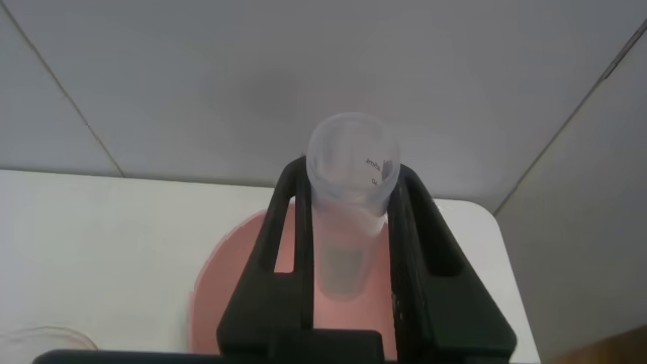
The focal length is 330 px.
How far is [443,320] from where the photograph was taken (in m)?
0.068

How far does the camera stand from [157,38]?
22.4 cm

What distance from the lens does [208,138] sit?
0.968 ft

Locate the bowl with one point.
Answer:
[227, 293]

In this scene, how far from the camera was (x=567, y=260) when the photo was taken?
41.3cm

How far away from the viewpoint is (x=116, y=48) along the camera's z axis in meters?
0.231

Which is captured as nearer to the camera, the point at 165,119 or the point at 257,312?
the point at 257,312

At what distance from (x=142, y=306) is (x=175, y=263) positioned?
42 mm

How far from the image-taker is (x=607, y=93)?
22.8 cm

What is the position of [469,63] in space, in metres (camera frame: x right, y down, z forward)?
(0.101, -0.083, 0.222)

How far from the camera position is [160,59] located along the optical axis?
236mm

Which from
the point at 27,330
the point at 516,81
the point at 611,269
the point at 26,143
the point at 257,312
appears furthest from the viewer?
the point at 611,269

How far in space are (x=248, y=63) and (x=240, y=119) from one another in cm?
5.5

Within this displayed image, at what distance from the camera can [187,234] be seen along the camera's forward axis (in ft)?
1.000

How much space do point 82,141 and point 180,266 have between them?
6.15 inches

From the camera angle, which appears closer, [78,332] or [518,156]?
[78,332]

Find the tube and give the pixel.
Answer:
(348,202)

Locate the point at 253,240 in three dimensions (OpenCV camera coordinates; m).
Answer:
(-0.048, 0.039, 0.234)

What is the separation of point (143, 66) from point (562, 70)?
297 millimetres
